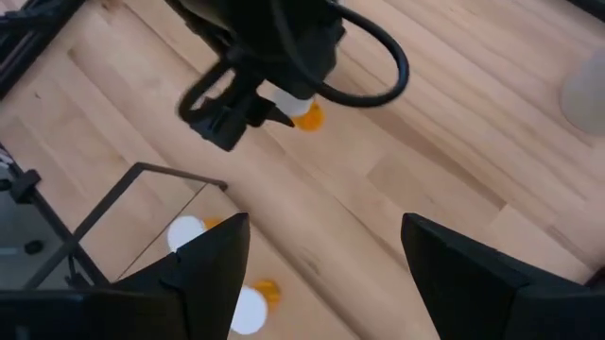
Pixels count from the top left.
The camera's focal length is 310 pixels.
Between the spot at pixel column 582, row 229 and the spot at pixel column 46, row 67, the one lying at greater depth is the spot at pixel column 46, row 67.
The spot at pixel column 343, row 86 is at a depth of 435 mm.
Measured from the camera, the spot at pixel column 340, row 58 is 442 mm away.
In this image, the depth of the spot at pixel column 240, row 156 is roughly 451 mm.
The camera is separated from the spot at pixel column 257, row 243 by 384 mm.
